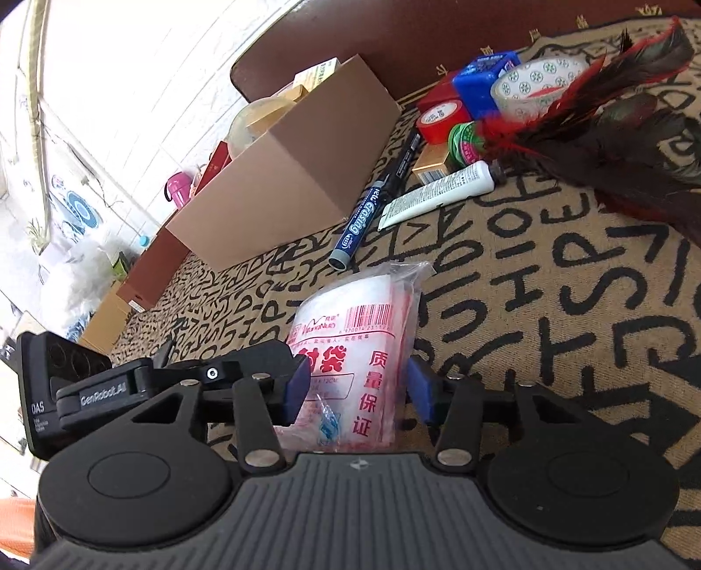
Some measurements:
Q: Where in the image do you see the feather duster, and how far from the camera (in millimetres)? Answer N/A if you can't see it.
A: (614,132), 137 mm
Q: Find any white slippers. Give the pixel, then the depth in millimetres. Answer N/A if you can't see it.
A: N/A
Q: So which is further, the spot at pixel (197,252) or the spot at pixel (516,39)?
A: The spot at pixel (197,252)
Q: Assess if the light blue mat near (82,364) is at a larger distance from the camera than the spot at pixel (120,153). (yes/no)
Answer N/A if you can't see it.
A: N/A
